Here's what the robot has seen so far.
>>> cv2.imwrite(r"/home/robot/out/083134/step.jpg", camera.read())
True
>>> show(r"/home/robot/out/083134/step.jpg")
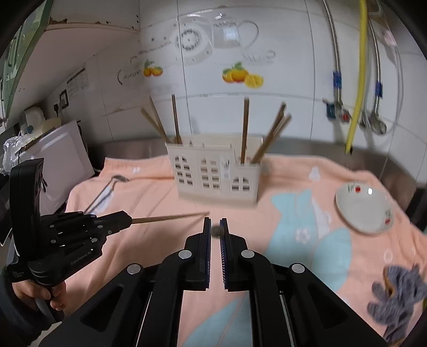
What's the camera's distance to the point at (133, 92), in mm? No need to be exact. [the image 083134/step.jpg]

407 mm.

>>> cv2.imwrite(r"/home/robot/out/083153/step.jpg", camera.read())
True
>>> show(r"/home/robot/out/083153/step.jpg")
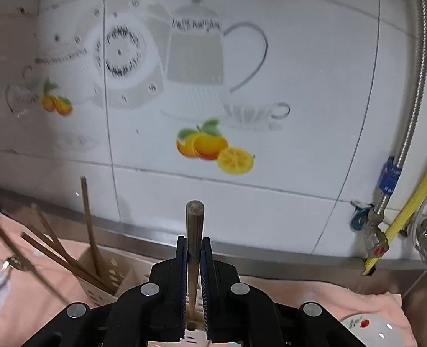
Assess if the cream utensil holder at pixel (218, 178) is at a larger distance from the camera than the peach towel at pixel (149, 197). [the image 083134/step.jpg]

No.

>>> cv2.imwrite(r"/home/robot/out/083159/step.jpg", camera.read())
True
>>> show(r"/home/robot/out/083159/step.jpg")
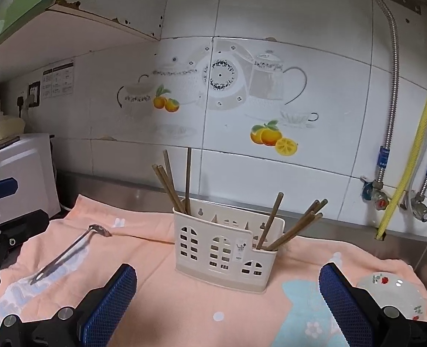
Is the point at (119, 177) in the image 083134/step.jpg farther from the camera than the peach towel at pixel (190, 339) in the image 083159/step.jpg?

Yes.

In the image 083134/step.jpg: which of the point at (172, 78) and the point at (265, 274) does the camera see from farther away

The point at (172, 78).

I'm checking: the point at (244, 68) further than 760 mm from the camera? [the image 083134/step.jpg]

No.

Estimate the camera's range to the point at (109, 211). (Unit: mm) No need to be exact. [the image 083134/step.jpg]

374 mm.

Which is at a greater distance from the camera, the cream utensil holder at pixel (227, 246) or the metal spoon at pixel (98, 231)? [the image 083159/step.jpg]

The metal spoon.

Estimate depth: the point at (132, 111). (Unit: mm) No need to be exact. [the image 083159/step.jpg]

511 mm.

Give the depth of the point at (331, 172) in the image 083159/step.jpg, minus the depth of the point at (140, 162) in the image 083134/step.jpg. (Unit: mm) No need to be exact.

-71 mm.

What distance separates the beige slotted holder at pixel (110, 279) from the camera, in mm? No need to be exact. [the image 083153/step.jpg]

312 mm.

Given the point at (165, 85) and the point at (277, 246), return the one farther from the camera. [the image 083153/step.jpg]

The point at (277, 246).

